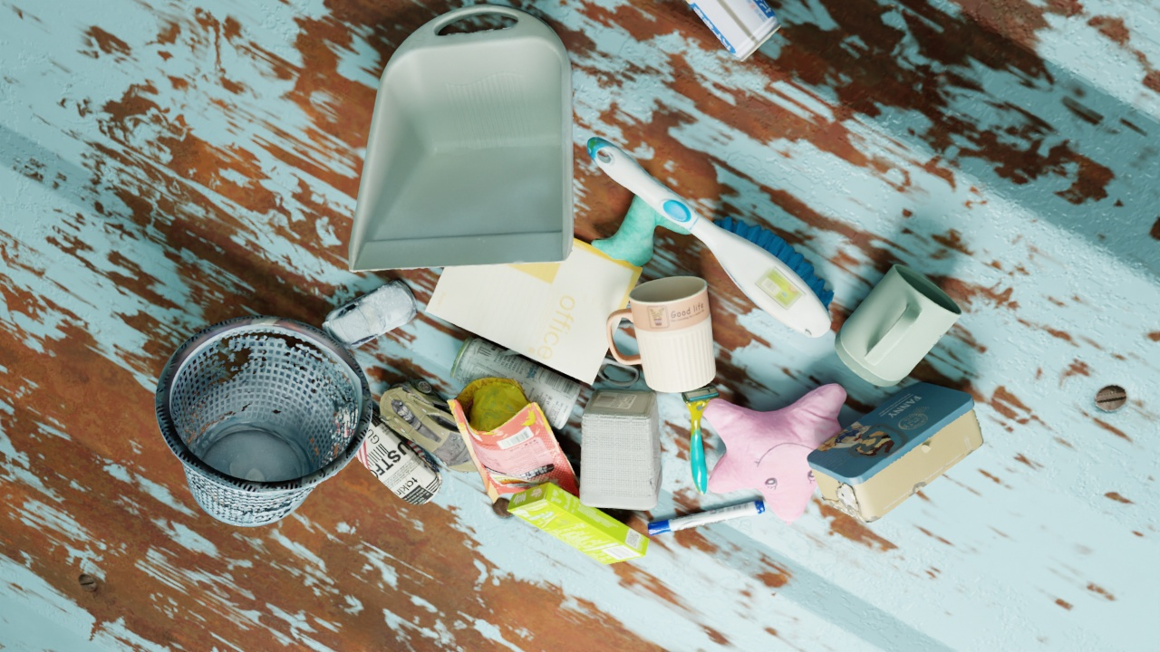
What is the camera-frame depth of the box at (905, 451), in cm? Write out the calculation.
Opposite edges: (823, 500), (970, 395)
Real span parallel to the image plane ≈ 18.7 cm
Apparent span = √((970 - 823)² + (500 - 395)²) = 181 px
Focal length ≈ 830 px
Depth = focal length × real span / apparent span = 830 × 18.7 / 181 = 85.8 cm
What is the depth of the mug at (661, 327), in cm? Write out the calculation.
Opposite edges: (661, 278), (661, 392)
Real span parallel to the image plane ≈ 12.5 cm
Apparent span = 392 - 278 = 114 px
Depth = focal length × real span / apparent span = 830 × 12.5 / 114 = 91.0 cm
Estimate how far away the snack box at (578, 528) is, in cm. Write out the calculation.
Opposite edges: (521, 492), (638, 557)
Real span parallel to the image plane ≈ 16.2 cm
Apparent span = √((638 - 521)² + (557 - 492)²) = 134 px
Depth = focal length × real span / apparent span = 830 × 16.2 / 134 = 100.3 cm
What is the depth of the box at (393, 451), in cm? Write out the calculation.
Opposite edges: (365, 433), (434, 495)
Real span parallel to the image plane ≈ 11.7 cm
Apparent span = √((434 - 365)² + (495 - 433)²) = 93 px
Depth = focal length × real span / apparent span = 830 × 11.7 / 93 = 104.4 cm
